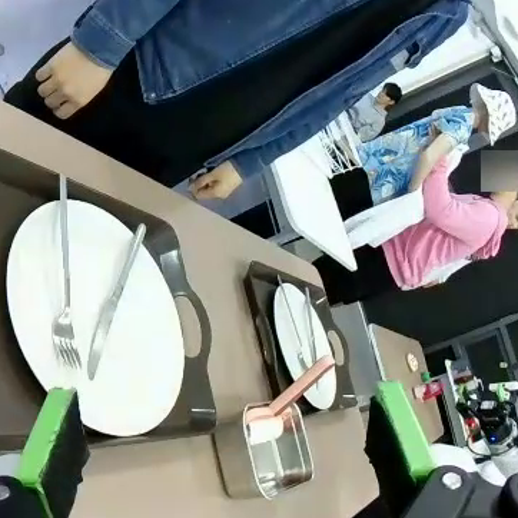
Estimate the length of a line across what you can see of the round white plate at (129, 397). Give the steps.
Physical span ~ 25.1 cm
Edge pixels: (39, 208), (150, 428)
Span in pixels = sqrt((150 - 39)**2 + (428 - 208)**2) = 246 px
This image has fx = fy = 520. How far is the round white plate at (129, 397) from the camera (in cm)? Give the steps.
Depth = focal length * physical span / span in pixels = 520 * 25.1 / 246 = 53.1 cm
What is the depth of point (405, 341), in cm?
255.4
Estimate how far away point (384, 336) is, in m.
2.234
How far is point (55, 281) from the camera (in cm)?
49.3
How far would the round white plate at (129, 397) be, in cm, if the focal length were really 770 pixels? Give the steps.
Depth = focal length * physical span / span in pixels = 770 * 25.1 / 246 = 78.6 cm
